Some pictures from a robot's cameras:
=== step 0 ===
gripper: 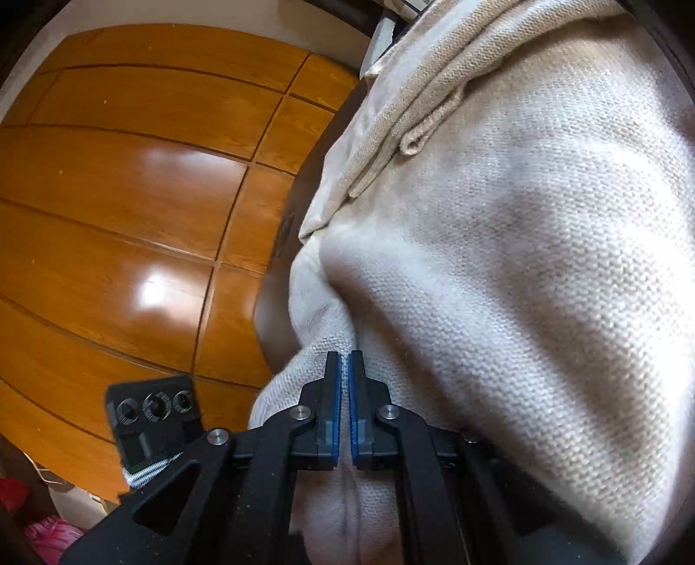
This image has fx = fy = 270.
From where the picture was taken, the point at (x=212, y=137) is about 81 centimetres away.
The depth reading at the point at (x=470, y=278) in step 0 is 9 centimetres.
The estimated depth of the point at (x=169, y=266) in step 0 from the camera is 74 centimetres.
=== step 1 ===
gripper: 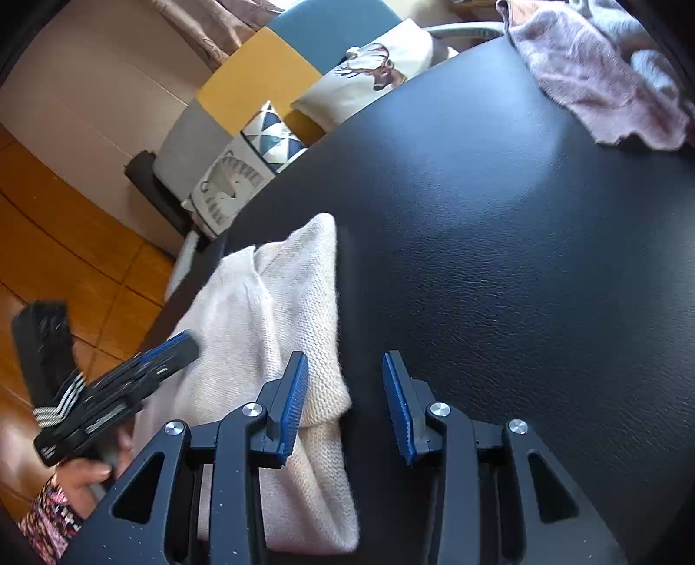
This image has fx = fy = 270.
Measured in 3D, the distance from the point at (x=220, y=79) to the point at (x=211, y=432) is 107 centimetres.
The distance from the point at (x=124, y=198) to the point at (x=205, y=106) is 85 centimetres.
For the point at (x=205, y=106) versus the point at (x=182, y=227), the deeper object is the point at (x=182, y=227).
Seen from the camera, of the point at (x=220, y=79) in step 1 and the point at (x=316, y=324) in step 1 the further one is the point at (x=220, y=79) in step 1.
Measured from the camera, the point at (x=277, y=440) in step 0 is 7 centimetres away.
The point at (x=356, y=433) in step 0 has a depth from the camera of 7 centimetres.
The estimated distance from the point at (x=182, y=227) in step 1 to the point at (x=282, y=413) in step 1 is 131 centimetres.
